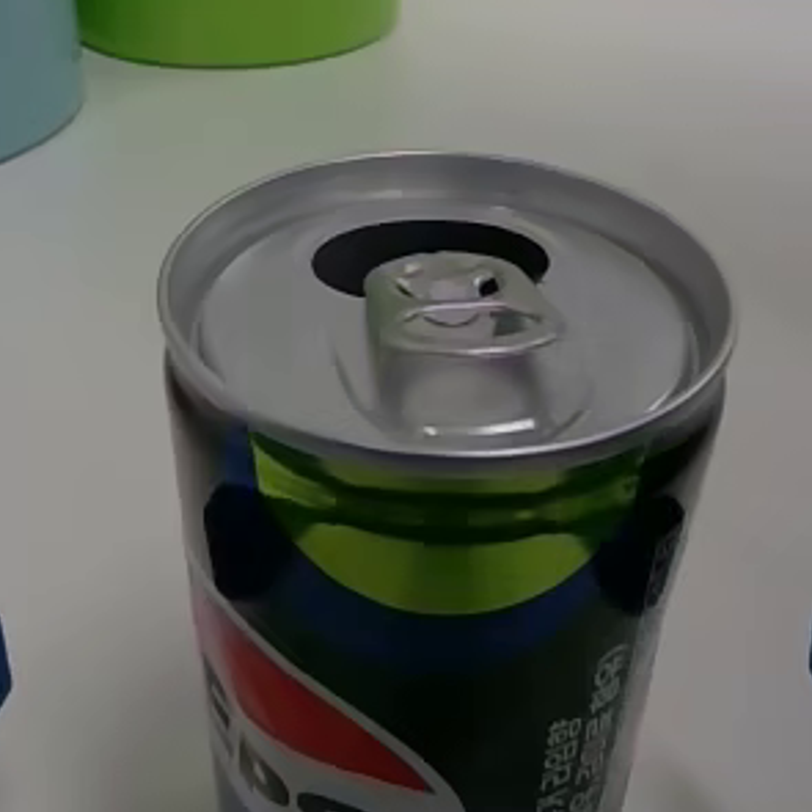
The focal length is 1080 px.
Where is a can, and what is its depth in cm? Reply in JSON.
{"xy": [439, 496], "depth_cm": 8.1}
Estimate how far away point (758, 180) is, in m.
0.361
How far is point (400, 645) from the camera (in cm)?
9.0
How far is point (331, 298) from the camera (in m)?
0.102
